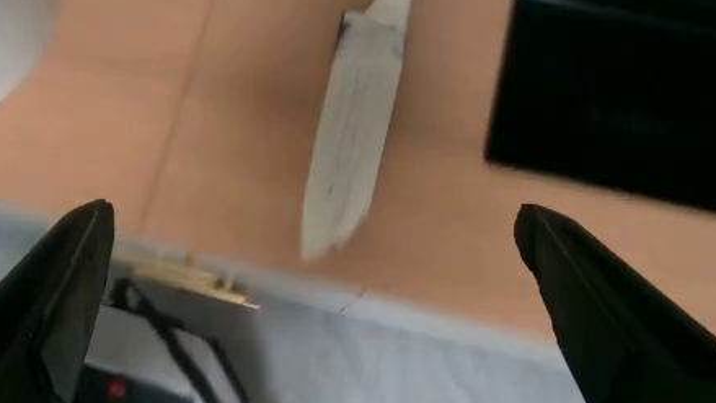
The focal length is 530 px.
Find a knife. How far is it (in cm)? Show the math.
Position in the image: (354, 106)
Opposite edges: (327, 91), (392, 106)
Apparent size = sqrt((392 - 327)**2 + (106 - 91)**2) = 67 px
Real size ~ 3.8 cm
Distance = focal length * real size / apparent size = 530 * 3.8 / 67 = 30.1 cm
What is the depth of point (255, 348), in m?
1.020
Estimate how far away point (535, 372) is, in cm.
97.5
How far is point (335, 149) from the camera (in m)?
0.301
